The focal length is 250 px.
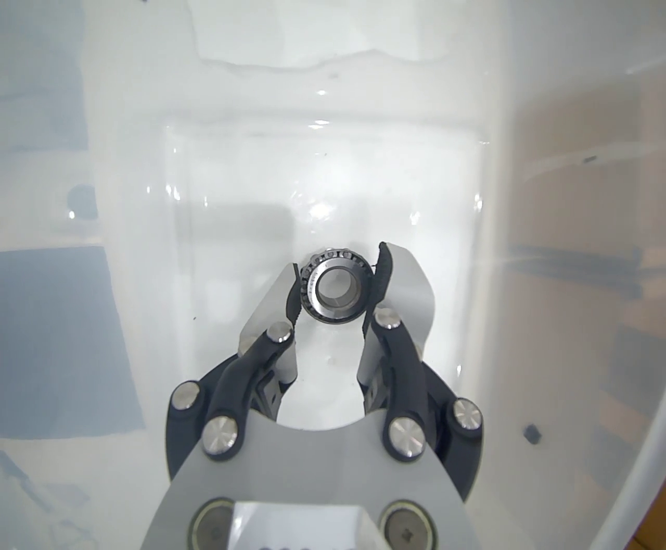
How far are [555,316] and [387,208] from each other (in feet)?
0.331

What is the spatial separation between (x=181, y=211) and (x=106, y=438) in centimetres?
14.7

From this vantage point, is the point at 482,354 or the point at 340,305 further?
the point at 482,354

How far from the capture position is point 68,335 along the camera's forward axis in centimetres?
12.9

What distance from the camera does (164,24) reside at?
109 millimetres

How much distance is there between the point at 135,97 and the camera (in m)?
0.112

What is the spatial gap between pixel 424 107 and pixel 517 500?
0.792 ft

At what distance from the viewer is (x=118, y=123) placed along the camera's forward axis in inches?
4.46

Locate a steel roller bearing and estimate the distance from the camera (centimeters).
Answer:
[335,291], 13.0 centimeters

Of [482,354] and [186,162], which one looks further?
[482,354]

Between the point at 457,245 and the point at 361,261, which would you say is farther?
the point at 457,245

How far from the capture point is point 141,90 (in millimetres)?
112

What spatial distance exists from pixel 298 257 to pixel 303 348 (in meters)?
0.054

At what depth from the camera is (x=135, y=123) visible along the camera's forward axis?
114 mm

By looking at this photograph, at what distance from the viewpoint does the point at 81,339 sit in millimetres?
130

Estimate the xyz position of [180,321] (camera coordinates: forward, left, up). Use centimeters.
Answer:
(13.4, 7.8, -3.0)

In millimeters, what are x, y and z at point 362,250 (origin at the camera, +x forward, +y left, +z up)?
(139, -21, 8)

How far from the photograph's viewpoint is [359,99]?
12.4 cm
